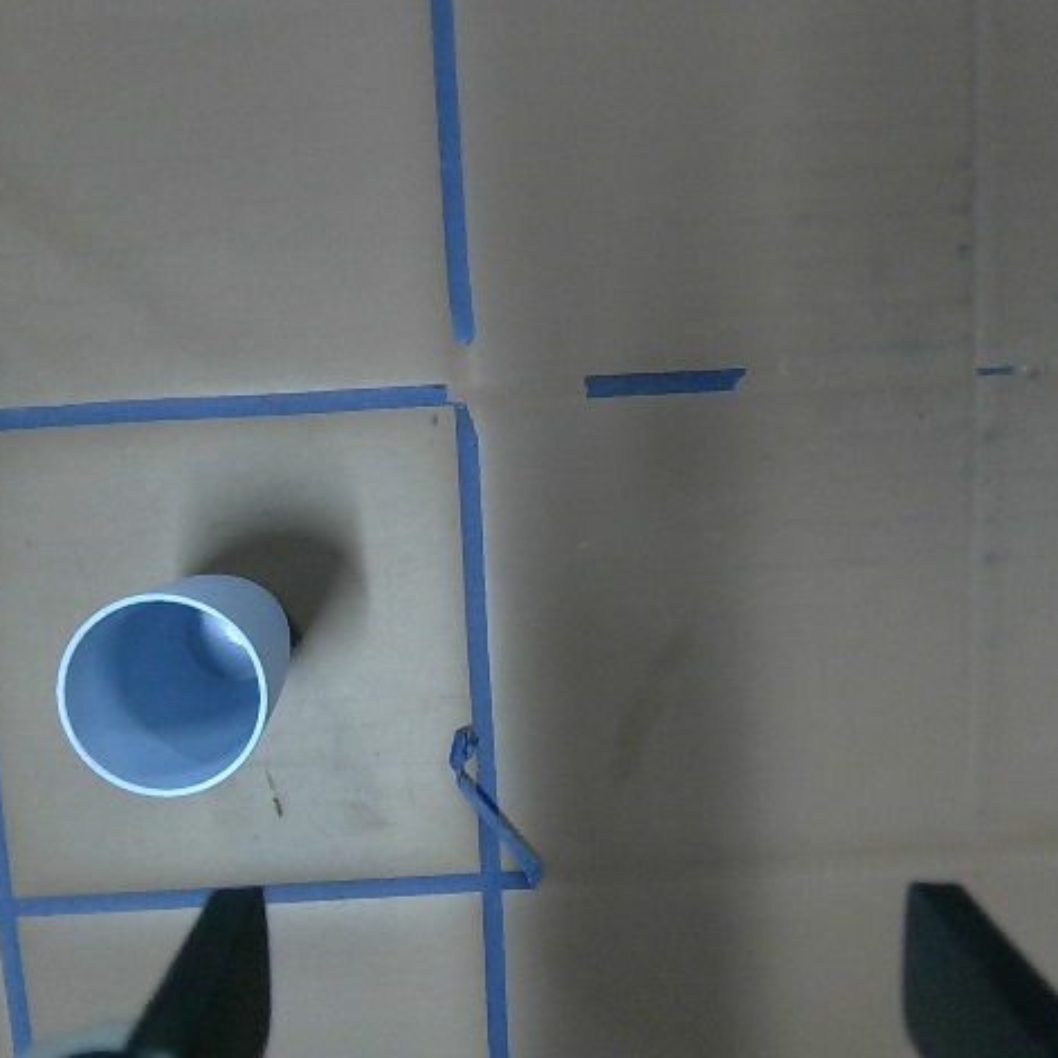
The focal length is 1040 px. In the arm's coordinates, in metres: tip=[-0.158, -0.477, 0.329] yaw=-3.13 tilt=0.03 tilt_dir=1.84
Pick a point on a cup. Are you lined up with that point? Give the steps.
Cup: at (169, 681)
Going straight down, the gripper lands at: (532, 550)
Error right in the picture ≈ -0.166 m
Error up in the picture ≈ -0.054 m
Picture right, in the arm's axes = (cos(yaw), sin(yaw)) = (cos(-3.13), sin(-3.13)) = (-1.000, -0.012)
Picture up, in the arm's axes = (-sin(yaw), cos(yaw)) = (0.012, -1.000)
Move = error right × picture right + error up × picture up = -0.166 × (-1.000, -0.012) + (-0.054) × (0.012, -1.000) = (0.165, 0.056) m
Goal = tip + move = (-0.158, -0.477) + (0.165, 0.056) = (0.007, -0.421) m
Distance to move = √(0.165² + 0.056²) = 0.174 m
Lined up (within 0.02 m)? 0.174 ≥ 0.02, so no
